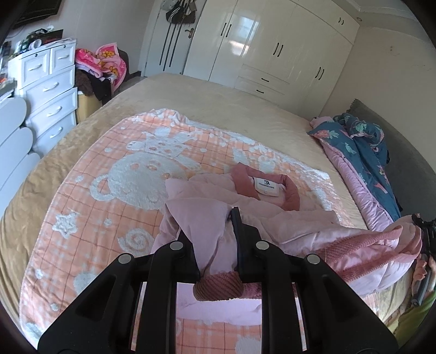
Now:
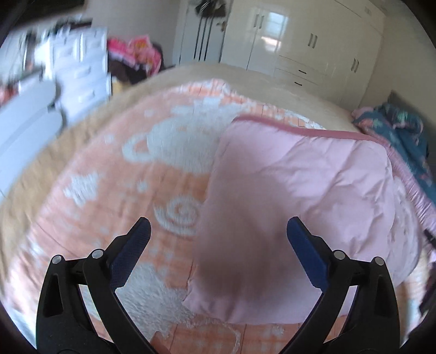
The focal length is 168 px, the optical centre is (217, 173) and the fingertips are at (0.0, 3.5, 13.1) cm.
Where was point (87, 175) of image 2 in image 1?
[67, 212]
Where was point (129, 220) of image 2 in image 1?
[102, 248]
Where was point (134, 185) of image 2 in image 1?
[102, 221]
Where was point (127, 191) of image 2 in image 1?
[97, 225]
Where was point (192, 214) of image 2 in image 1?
[143, 241]
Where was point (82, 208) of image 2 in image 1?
[68, 240]
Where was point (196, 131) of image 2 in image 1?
[146, 168]
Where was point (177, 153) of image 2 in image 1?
[131, 191]
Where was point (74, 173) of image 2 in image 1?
[57, 211]
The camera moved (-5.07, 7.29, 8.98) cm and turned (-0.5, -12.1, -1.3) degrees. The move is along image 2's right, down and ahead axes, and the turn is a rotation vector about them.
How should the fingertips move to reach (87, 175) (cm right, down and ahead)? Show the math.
Match in image 1: (67, 212)
Lens distortion: too large to triangulate
Depth ~ 21.7 cm
Right of the camera ~ -21.6 cm
Down from the camera ~ 0.3 cm
From the fingertips = (right, down, depth) - fingertips = (-21.6, 0.3, 21.7) - (0.0, 3.5, 13.1) = (-21.6, -3.2, 8.6) cm
Between the fingers? no
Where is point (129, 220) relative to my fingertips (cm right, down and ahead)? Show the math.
Match in image 1: (102, 248)
Lens distortion: too large to triangulate
Depth ~ 19.2 cm
Right of the camera ~ -11.6 cm
Down from the camera ~ 6.1 cm
From the fingertips = (right, down, depth) - fingertips = (-11.6, 6.1, 19.2) - (0.0, 3.5, 13.1) = (-11.6, 2.6, 6.1) cm
Between the fingers? no
